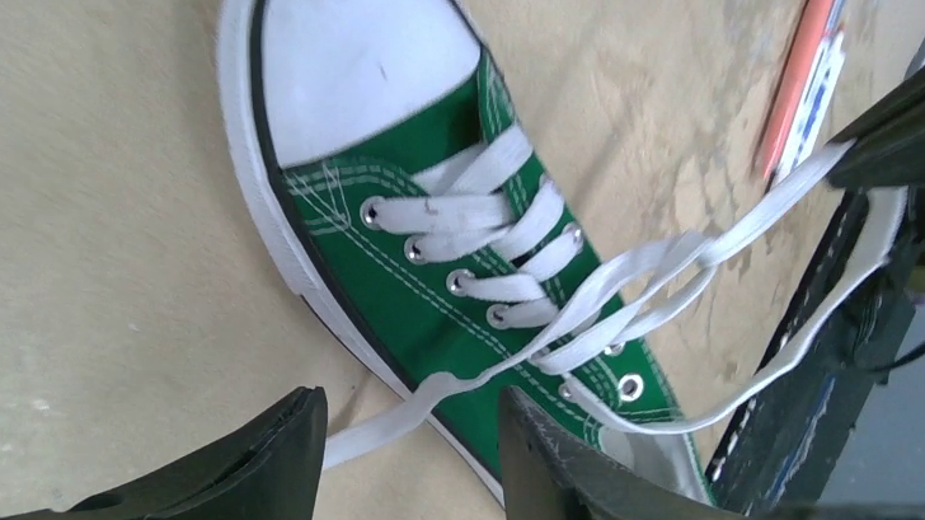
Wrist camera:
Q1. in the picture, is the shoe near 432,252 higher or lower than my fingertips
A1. higher

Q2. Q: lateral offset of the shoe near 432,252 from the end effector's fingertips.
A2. right by 6 mm

